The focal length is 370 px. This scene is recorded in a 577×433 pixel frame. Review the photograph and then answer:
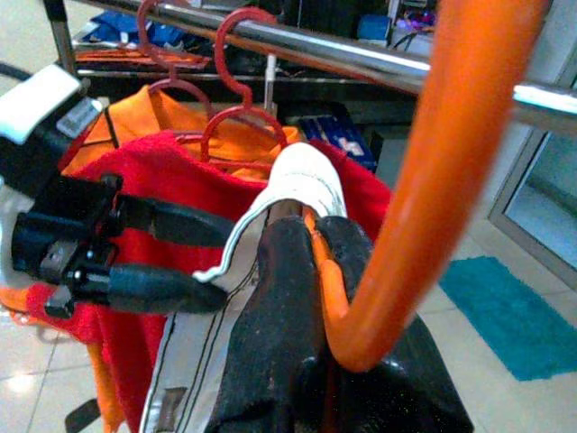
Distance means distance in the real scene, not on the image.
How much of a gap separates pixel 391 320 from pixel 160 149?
0.957ft

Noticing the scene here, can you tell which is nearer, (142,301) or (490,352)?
(142,301)

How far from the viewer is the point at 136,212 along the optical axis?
23.5 centimetres

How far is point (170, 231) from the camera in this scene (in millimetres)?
238

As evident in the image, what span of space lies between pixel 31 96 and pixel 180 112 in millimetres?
255

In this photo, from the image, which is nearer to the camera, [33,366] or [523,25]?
[523,25]

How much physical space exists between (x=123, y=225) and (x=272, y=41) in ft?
0.535

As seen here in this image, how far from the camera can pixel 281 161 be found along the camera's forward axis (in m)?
0.163

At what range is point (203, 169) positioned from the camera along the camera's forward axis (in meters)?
0.298

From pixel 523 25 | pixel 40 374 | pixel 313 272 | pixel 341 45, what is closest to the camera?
pixel 523 25

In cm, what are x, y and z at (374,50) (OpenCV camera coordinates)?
(4.9, -9.3, 20.7)

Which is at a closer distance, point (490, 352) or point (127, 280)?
point (127, 280)

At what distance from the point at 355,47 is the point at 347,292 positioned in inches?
7.49

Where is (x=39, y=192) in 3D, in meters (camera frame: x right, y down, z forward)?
(-0.119, -0.010, 0.171)

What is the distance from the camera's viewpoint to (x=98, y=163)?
1.077 ft

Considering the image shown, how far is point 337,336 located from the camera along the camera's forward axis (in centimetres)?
5.7

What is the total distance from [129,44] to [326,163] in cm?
111.3

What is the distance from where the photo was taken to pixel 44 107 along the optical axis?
15.2 centimetres

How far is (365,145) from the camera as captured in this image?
3.667 feet

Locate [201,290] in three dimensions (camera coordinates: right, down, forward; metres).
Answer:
(-0.043, 0.038, 0.179)

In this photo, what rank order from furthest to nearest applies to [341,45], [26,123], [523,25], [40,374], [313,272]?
[40,374] > [341,45] > [26,123] > [313,272] > [523,25]

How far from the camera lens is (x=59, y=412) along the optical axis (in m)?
0.848

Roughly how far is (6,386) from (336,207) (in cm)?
112.0
